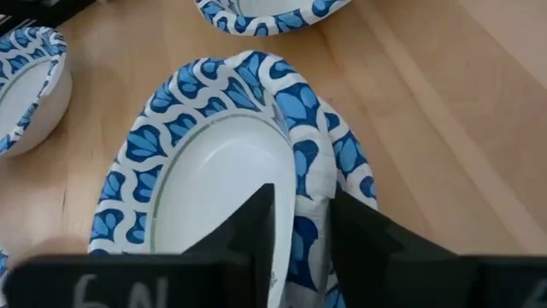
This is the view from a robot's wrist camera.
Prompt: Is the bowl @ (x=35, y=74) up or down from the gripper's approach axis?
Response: up

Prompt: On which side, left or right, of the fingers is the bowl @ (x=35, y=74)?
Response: left

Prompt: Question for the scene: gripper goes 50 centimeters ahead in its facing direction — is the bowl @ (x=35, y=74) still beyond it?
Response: no

